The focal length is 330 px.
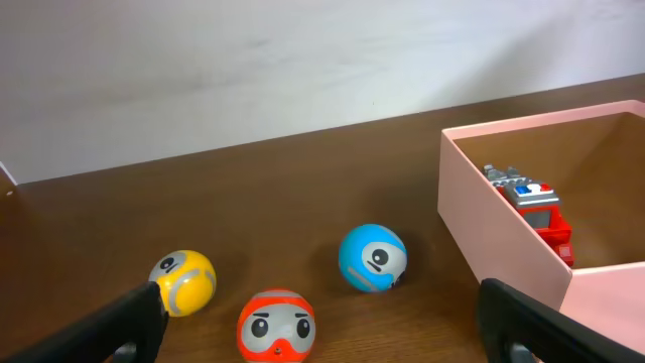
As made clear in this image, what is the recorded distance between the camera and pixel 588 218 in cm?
32.4

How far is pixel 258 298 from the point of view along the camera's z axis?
23.7cm

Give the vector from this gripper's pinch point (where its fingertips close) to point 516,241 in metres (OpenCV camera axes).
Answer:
(0.131, 0.006, 0.124)

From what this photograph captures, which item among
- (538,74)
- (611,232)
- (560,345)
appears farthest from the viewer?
(538,74)

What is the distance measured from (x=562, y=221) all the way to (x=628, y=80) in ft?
1.754

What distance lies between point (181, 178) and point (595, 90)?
73.7cm

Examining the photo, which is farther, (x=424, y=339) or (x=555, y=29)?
(x=555, y=29)

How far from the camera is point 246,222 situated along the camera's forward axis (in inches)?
16.25

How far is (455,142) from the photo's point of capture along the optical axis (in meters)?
0.326

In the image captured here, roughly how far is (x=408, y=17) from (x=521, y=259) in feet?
1.473

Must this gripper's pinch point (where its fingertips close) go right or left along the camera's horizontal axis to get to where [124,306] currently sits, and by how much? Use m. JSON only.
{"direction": "left", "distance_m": 0.047}

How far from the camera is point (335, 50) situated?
54.7cm

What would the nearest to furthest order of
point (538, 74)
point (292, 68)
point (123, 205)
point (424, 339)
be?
point (424, 339) → point (123, 205) → point (292, 68) → point (538, 74)

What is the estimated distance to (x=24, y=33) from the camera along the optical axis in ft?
1.629

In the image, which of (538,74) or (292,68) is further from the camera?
(538,74)

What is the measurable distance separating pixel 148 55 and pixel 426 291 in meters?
0.537

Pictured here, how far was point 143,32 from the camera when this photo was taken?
1.670 feet

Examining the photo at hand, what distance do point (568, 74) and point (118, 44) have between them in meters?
0.788

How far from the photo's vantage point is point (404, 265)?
27.3 centimetres

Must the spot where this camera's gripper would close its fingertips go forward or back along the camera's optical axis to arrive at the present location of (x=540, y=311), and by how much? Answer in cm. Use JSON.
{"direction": "back", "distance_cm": 2.4}

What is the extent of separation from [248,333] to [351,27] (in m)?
0.481

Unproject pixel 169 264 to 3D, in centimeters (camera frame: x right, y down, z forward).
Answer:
(-13.3, 7.1, 28.1)

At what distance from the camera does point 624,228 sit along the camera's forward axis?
307mm

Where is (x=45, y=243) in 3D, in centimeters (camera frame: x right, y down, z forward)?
(-37.7, 8.3, 43.9)

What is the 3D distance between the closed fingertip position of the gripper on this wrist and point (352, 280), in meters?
0.187

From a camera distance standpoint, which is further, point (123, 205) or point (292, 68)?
point (292, 68)

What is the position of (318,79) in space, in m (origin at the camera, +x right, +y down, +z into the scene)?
(-0.008, -0.179, 0.568)
